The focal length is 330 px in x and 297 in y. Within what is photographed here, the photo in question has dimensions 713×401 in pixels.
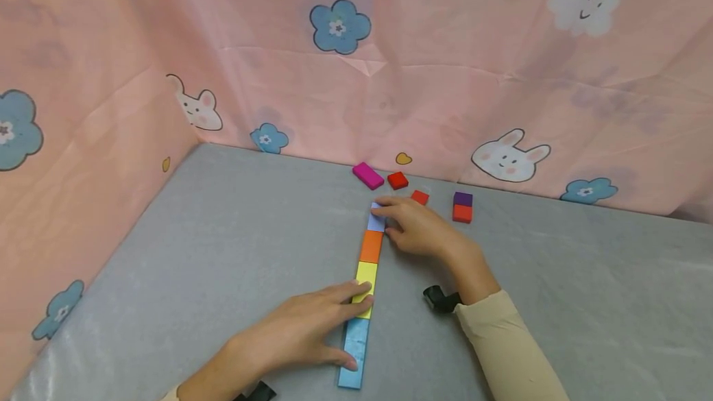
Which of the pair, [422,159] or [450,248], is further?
[422,159]

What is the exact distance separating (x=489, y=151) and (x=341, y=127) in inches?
10.46

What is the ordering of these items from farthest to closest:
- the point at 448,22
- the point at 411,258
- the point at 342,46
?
the point at 411,258
the point at 342,46
the point at 448,22

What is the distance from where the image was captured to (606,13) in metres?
0.379

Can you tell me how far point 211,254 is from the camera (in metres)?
0.530

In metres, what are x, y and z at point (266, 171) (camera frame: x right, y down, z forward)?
(-0.170, -0.062, 0.633)

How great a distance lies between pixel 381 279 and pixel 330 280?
7.8 cm

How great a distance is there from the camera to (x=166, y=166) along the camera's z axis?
59.9cm

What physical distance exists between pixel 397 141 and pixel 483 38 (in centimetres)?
22.8

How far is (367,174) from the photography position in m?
0.623

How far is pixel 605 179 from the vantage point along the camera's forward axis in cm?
56.5

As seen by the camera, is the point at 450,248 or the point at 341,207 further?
the point at 341,207

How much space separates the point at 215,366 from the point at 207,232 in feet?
0.864

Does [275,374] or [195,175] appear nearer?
[275,374]

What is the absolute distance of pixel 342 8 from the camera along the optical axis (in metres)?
0.435

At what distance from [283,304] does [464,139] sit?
0.403 m

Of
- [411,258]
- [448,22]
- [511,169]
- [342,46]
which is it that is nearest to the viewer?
[448,22]

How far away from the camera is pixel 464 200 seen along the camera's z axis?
1.941ft

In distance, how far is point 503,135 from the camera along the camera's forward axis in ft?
1.768

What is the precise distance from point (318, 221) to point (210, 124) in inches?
12.22

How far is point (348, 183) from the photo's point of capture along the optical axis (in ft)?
2.045

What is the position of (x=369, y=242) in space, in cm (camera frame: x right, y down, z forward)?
(2.2, 7.5, 53.9)

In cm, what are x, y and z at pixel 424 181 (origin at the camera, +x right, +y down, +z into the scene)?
(13.1, -4.0, 62.8)
